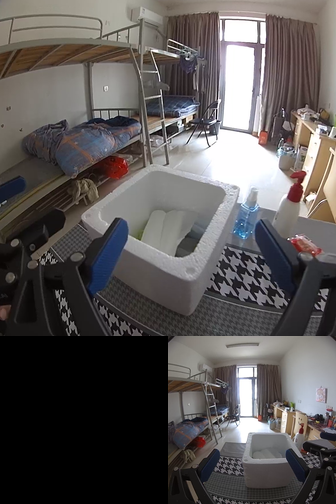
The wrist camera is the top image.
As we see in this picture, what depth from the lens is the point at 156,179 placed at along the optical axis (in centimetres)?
32.3

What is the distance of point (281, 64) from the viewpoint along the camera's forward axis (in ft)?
8.027

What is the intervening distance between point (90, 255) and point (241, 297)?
291 mm

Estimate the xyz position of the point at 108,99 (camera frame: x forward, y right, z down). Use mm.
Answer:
(2657, -1005, -1112)

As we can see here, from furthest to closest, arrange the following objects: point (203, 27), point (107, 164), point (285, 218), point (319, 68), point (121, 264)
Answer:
point (203, 27)
point (319, 68)
point (107, 164)
point (285, 218)
point (121, 264)

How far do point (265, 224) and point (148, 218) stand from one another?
10.82 inches

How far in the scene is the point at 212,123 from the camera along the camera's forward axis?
287.6 centimetres

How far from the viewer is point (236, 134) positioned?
3428 millimetres

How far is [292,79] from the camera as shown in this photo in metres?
2.456

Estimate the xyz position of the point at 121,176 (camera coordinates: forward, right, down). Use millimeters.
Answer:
(1900, -515, 86)

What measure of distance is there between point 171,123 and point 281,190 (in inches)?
81.14

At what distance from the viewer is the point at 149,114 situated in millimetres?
2968

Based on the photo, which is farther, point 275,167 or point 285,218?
point 275,167

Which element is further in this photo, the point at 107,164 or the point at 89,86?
the point at 89,86

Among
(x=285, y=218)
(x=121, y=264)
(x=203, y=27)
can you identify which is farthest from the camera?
(x=203, y=27)

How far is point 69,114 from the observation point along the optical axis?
2.101m

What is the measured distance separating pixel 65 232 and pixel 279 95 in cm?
389.2

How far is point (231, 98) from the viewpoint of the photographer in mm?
3399

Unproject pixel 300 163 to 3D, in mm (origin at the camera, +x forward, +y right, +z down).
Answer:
(1916, 1799, -71)

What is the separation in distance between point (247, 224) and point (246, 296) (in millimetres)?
160

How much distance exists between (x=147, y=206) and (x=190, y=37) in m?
4.013

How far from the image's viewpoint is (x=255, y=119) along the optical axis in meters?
3.295

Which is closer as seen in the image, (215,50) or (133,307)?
(133,307)
